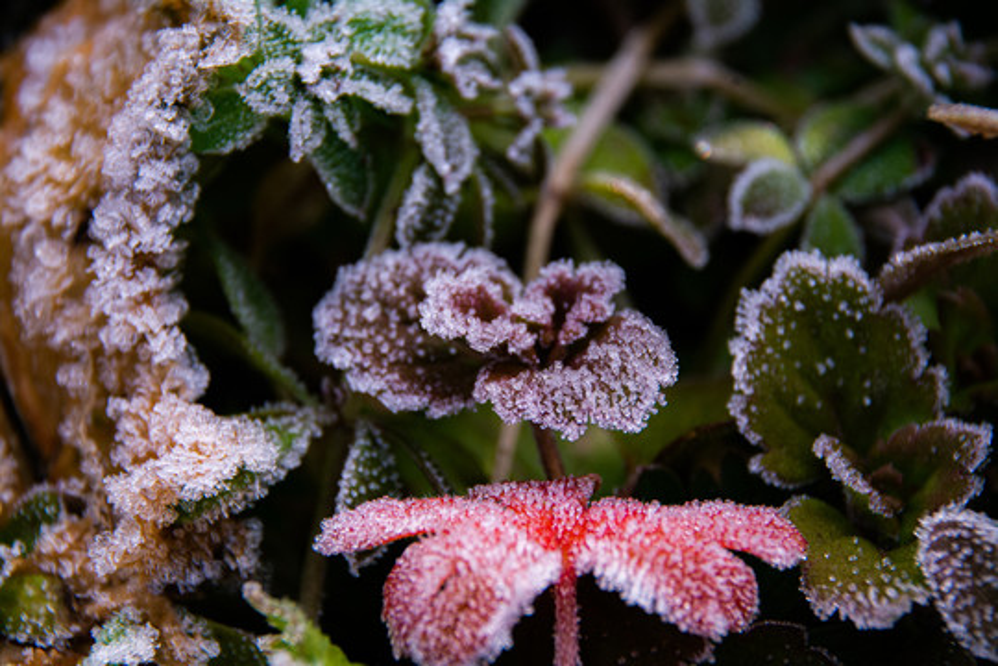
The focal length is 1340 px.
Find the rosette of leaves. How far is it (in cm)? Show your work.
Position in the image: (851, 430)
Edge pixels: (799, 252), (902, 611)
Apparent size = sqrt((902 - 799)**2 + (611 - 252)**2) = 373 px
Physical size ~ 2.9 cm
Distance = focal length * physical size / apparent size = 1340 * 2.9 / 373 = 10.4 cm
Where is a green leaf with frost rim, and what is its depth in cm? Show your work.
Position in the image: (825, 365)
Edge pixels: (780, 483), (858, 263)
Apparent size = sqrt((858 - 780)**2 + (483 - 263)**2) = 233 px
Physical size ~ 1.8 cm
Distance = focal length * physical size / apparent size = 1340 * 1.8 / 233 = 10.4 cm
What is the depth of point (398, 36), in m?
0.110
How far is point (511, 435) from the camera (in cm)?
11.7
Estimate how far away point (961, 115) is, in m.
0.109
